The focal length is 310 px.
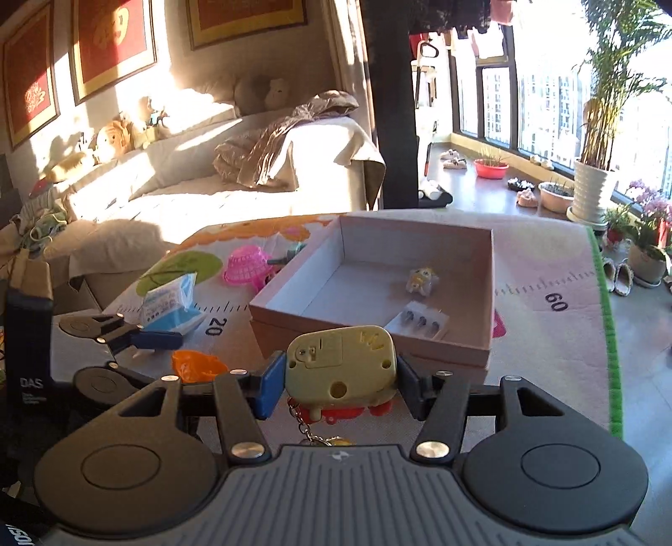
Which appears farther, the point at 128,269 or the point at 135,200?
the point at 135,200

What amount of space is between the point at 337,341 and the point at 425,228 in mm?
275

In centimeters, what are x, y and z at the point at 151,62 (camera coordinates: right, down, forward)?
(-113.7, -133.5, 127.1)

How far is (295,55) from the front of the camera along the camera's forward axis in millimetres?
1363

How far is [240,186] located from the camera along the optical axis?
113.2 cm

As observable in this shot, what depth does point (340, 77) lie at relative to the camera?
1.169m

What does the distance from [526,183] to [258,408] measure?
2.730 metres

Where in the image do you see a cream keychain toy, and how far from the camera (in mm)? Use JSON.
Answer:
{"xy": [340, 363], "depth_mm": 113}

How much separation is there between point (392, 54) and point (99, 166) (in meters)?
1.759

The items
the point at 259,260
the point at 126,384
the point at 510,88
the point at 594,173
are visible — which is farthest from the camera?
the point at 510,88

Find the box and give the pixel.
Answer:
(489, 294)

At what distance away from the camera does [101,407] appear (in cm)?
13.0

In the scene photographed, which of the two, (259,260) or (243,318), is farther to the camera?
(259,260)

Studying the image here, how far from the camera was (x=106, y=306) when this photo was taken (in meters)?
1.201

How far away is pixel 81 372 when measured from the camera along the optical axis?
0.484 ft

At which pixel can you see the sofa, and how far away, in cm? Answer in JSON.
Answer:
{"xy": [189, 199], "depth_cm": 112.8}

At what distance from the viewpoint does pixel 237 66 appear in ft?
4.501

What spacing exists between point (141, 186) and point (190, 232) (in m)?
0.807

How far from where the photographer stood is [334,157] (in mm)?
979

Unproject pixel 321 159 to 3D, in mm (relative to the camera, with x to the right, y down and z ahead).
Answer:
(-63, -411, 977)
